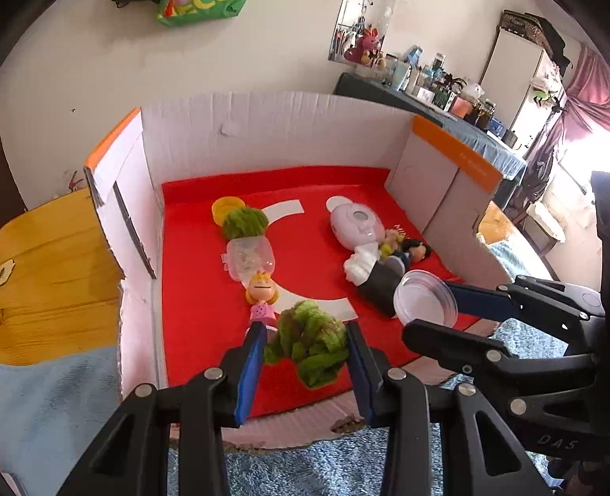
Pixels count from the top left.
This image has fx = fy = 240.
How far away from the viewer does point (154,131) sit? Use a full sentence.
Point (154,131) appears at a camera distance of 15.8 cm.
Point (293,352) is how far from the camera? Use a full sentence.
Relative to the camera, point (293,352) sits at a depth of 10.1 cm.
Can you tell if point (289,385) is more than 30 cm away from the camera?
no
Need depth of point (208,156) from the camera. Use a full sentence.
Point (208,156) is at a depth of 19.8 cm.
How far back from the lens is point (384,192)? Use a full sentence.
Point (384,192) is at a depth of 28.7 cm.
